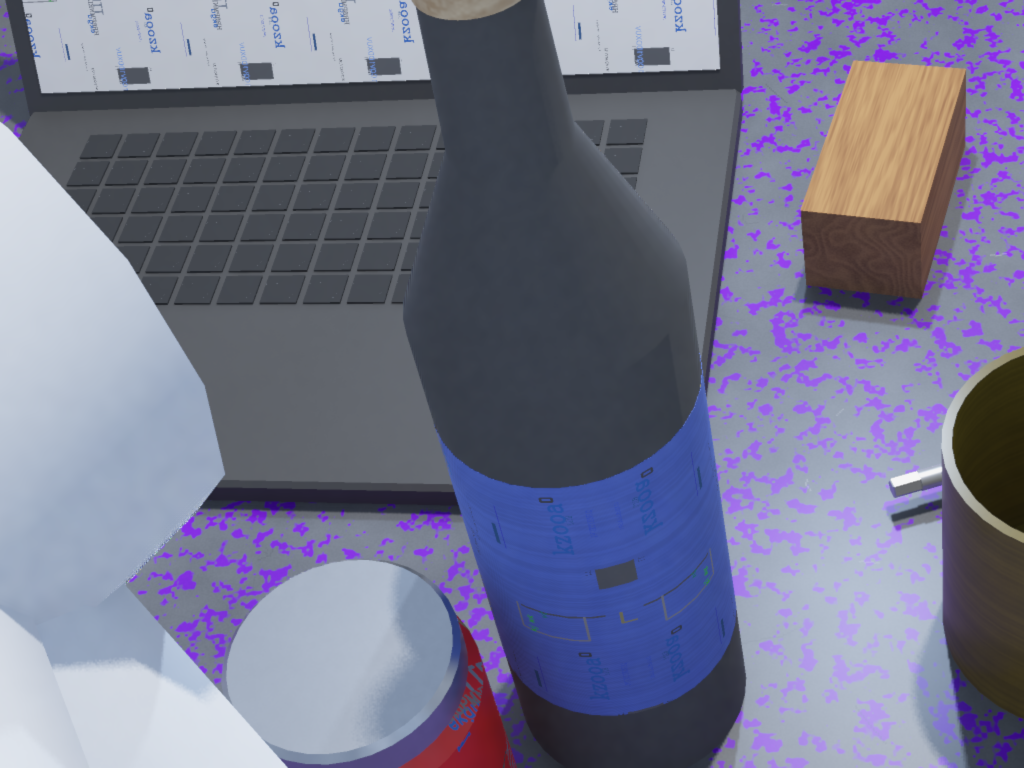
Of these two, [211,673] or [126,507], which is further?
[211,673]

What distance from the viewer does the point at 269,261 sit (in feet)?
2.548

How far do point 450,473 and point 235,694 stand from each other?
0.087 meters

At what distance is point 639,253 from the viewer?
0.457m

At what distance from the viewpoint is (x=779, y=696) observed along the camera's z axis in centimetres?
60.3

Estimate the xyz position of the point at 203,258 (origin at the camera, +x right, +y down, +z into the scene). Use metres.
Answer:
(-0.132, -0.054, 0.784)

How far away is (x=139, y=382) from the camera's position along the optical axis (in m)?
0.264

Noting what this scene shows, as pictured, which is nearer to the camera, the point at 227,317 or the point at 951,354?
the point at 951,354

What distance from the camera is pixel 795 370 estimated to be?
27.53 inches

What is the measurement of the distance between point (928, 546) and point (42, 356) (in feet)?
1.441

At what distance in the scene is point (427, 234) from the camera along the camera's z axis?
1.516 feet

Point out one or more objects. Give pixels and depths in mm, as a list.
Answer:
- jar (364, 673): 517 mm

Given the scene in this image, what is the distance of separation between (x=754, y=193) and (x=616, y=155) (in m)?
0.061

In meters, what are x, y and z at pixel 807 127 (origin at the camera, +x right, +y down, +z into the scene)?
(0.128, -0.111, 0.793)

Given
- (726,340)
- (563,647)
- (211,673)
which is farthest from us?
(726,340)

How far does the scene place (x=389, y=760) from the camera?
0.505 meters

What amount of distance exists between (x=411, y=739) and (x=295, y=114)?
1.347 feet

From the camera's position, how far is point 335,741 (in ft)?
1.650
